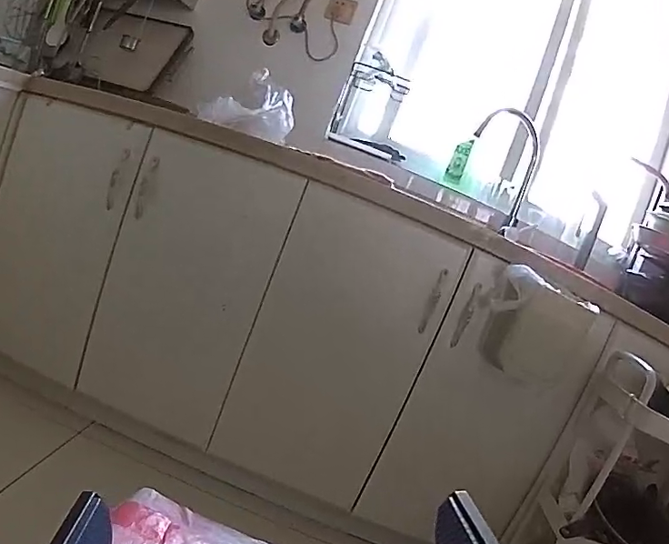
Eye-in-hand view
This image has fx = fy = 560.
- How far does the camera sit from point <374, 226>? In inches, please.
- 45.9 in.
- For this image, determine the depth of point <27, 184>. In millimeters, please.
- About 1212 mm.
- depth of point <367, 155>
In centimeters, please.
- I'd estimate 170.9 cm.
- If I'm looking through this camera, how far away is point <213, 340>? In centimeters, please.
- It's 121.8 cm away.
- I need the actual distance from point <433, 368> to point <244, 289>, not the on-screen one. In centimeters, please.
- That's roughly 44.0 cm.
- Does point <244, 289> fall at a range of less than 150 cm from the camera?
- yep
